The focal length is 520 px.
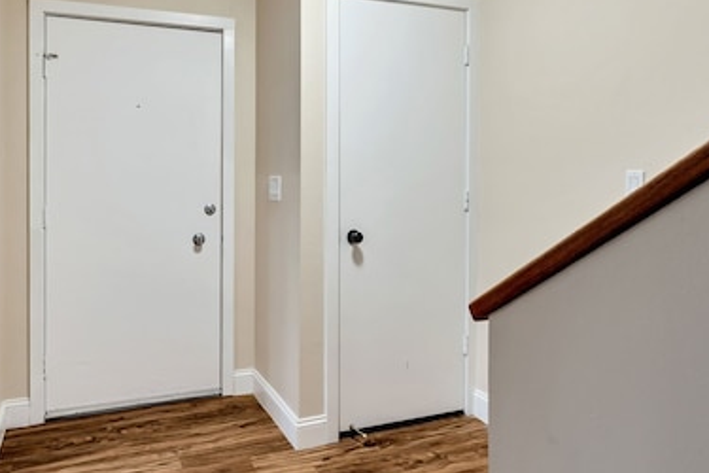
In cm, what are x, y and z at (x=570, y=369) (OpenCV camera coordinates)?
(34, 21, 90)

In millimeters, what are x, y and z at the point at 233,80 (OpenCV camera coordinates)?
(-674, -867, 2724)

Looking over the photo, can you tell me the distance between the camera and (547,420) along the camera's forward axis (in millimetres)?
949

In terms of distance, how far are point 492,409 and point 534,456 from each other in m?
0.11

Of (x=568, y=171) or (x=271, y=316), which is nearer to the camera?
(x=568, y=171)

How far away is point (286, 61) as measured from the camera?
2.37 m

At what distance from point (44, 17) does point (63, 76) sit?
295mm

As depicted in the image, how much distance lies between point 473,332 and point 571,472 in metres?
1.86

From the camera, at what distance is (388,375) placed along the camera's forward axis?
262 cm

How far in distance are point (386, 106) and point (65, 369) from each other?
208 centimetres

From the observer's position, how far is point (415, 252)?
8.53 feet

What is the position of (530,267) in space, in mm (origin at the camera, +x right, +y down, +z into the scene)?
(293, 47, 928)

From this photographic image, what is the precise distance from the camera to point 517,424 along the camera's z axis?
101cm

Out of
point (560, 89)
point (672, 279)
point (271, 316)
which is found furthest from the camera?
point (271, 316)

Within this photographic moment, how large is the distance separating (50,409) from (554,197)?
2.62 meters

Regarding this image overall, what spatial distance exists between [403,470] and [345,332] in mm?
607

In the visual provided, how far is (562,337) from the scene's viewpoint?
2.97 feet

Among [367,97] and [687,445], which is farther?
[367,97]

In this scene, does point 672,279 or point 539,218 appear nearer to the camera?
point 672,279

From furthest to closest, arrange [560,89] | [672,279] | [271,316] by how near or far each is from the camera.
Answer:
[271,316]
[560,89]
[672,279]

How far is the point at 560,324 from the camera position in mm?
907

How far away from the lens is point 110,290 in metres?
2.62

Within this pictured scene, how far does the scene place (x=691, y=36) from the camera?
68.7 inches
